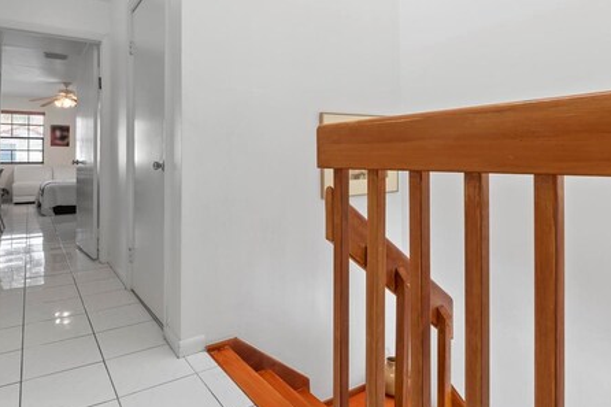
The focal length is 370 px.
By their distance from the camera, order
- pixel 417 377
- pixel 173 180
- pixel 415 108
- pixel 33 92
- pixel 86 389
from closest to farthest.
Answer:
pixel 417 377, pixel 86 389, pixel 173 180, pixel 415 108, pixel 33 92

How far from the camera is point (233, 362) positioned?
181 cm

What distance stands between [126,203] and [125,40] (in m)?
1.25

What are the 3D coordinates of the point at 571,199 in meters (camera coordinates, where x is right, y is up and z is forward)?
(1.37, 0.04, 2.16)

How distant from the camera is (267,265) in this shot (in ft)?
6.89

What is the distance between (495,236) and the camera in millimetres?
2468

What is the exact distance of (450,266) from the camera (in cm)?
277

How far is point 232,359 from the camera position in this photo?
1827mm

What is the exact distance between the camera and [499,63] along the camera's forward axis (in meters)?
2.39

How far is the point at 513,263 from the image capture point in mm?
2394

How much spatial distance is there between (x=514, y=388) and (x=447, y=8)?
240 cm

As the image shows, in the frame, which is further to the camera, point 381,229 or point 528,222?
point 528,222

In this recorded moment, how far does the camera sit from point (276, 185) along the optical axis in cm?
211

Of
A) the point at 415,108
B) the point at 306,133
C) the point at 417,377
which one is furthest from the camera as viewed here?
the point at 415,108

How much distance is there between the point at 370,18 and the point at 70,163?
26.3 ft

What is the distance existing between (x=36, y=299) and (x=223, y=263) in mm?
1491

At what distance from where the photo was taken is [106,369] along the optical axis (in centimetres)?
166

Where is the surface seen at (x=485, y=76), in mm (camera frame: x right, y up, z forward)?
(1116, 818, 2457)

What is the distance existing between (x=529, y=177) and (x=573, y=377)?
1069 millimetres

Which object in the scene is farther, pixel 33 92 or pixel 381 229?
pixel 33 92

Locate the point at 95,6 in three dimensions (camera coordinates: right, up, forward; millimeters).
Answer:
(-1893, 1773, 2988)

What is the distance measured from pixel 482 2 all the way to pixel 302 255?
1963 mm
